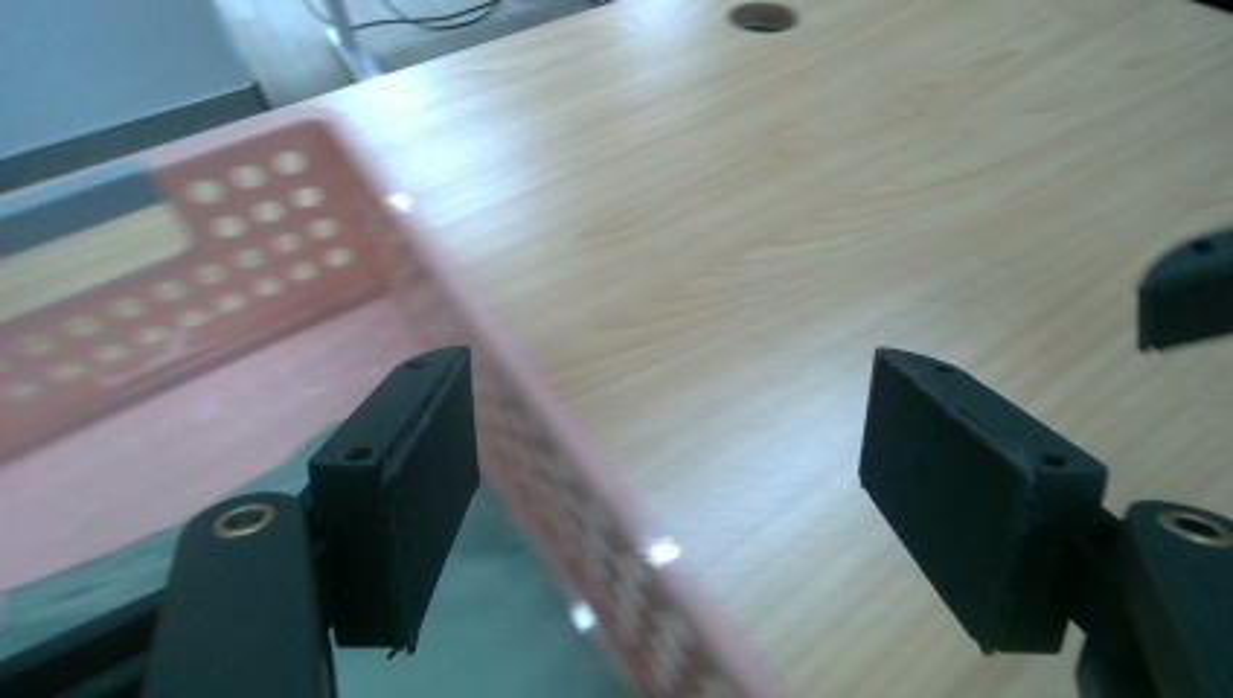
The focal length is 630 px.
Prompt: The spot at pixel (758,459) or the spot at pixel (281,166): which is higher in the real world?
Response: the spot at pixel (281,166)

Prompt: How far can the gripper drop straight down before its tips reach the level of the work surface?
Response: approx. 4.4in

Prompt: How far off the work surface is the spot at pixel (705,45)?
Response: approx. 0.0in

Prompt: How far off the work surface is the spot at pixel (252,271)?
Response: approx. 1.3in

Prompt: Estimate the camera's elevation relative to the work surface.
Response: approx. 8.1in

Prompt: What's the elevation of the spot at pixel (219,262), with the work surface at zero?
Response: approx. 1.6in

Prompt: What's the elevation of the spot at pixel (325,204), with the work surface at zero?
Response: approx. 1.9in

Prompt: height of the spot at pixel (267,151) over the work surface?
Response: approx. 3.0in

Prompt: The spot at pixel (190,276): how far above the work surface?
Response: approx. 1.6in

